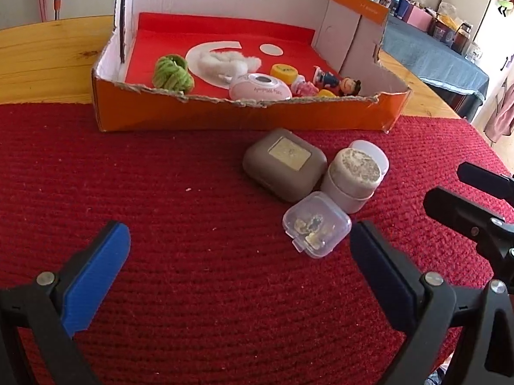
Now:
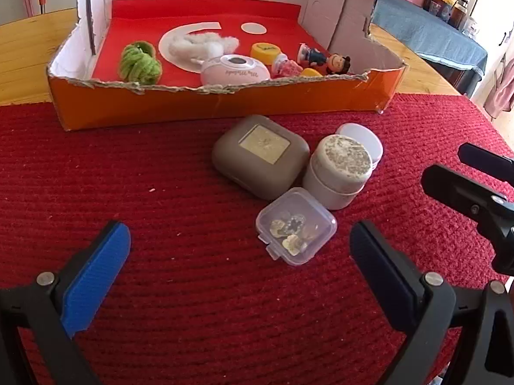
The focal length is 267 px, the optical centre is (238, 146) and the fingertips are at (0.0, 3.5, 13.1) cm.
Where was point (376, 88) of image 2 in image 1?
[384, 110]
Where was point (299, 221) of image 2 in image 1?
[319, 220]
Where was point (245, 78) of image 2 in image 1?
[270, 95]
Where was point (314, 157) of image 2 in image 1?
[332, 166]
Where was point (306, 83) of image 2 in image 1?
[326, 102]
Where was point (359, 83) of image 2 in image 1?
[370, 104]
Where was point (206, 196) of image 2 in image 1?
[238, 197]
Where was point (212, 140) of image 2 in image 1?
[242, 148]
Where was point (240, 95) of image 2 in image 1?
[269, 110]
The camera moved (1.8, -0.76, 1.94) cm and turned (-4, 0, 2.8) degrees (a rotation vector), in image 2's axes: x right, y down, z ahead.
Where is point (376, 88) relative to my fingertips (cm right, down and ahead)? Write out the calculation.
Match in image 1: (384, 110)
Lens distortion: too large to triangulate
Depth ≈ 19.0 cm
Right of the camera ≈ 11.0 cm
Down from the camera ≈ -4.6 cm
From the fingertips = (right, down, depth) - fingertips = (11.0, -4.6, 19.0) - (0.0, 3.5, 13.1) = (11.0, -8.1, 5.9) cm
If I closed now, would that point be between the fingertips? no
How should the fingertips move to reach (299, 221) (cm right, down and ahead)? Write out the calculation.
Match in image 1: (319, 220)
Lens distortion: small
Without the rotation = (319, 220) rotated by (4, 0, -2.8) degrees = (321, 196)
Shift in y = 196 - 221 = -25 px
Pixels from centre = 196 - 146 = 50 px
Depth = (focal length · move down - pixels from centre · move ahead) / shift = (267 · (-0.76) - 50 · 1.94) / (-25) = (-202.92 - 97) / (-25) = -299.92 / (-25) = 12.0 cm
Right of the camera ≈ 2.9 cm
Down from the camera ≈ 3.5 cm
From the fingertips = (right, down, depth) - fingertips = (2.9, 3.5, 12.0) - (0.0, 3.5, 13.1) = (2.9, 0.0, -1.1) cm
If I closed now, would that point be between the fingertips? maybe
